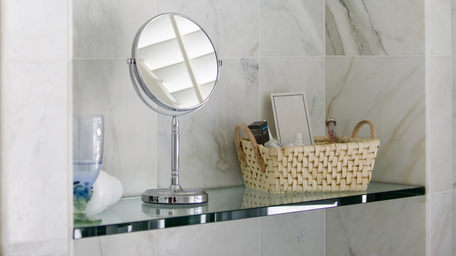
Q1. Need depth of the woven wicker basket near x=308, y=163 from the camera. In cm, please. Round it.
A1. 138

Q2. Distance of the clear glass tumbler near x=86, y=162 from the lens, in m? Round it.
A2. 1.18

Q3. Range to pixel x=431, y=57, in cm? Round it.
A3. 146

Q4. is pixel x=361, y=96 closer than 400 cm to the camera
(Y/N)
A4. Y.

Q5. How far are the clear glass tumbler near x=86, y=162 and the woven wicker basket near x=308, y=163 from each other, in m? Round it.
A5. 0.42

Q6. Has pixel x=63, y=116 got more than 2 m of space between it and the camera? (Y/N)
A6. N.

